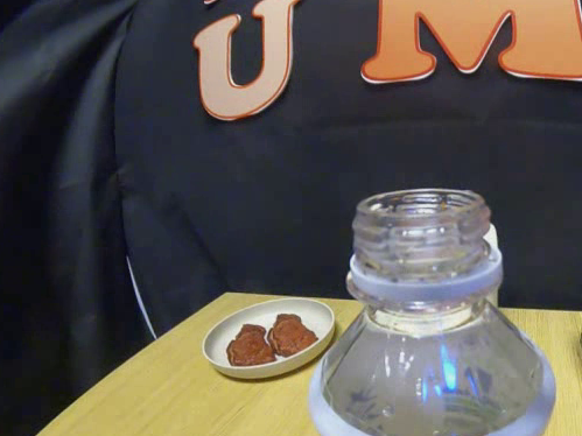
### In the actual world, point (558, 216) is how far from point (285, 268)? Reply in plain English.
Best guess: 0.514 m.

### From the camera's point of view, which is nearer: point (415, 161) or point (374, 236)? Reply in plain English.
The nearer one is point (374, 236).

### is the camera less than 0.31 m away from point (285, 268)
nope

### What's the as-the-crow-flies distance from point (577, 118) to point (503, 97)? Reply in plain English.
I get 0.106 m.

### Estimate the camera's range to point (577, 118). Reply in plain English.
About 0.389 m.

### Which of point (503, 97) and point (289, 412) is the camera farther from? Reply in plain English.
Point (503, 97) lies farther out.

### Distance of point (558, 216) from the lens? Reply in plain English.
It's 0.430 m away.

